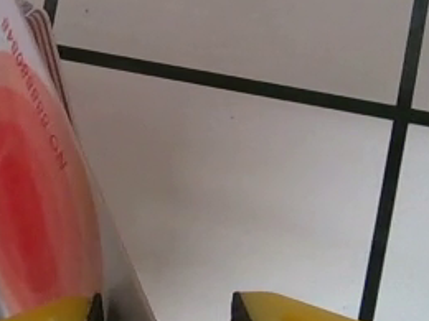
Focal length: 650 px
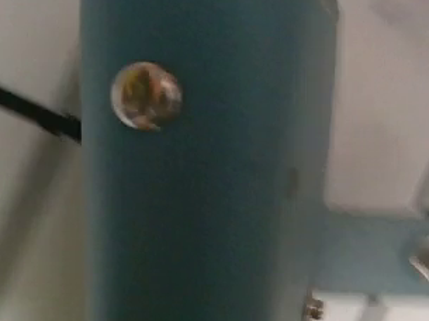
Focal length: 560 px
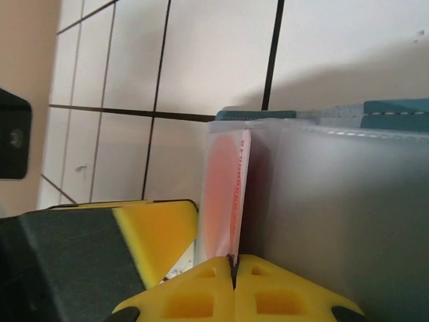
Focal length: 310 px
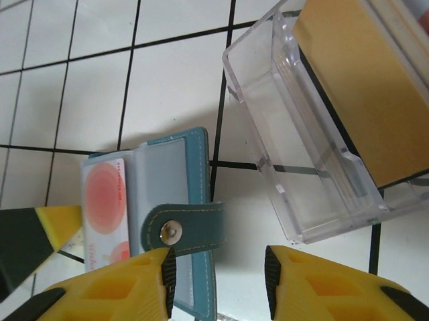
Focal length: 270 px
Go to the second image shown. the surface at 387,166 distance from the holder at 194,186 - 4 inches.
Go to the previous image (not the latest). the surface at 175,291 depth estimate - 3 inches.
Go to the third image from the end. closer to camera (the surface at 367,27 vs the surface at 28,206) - The surface at 28,206.
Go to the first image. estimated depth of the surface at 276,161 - 7 inches.
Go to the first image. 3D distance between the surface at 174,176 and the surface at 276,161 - 1 inch.
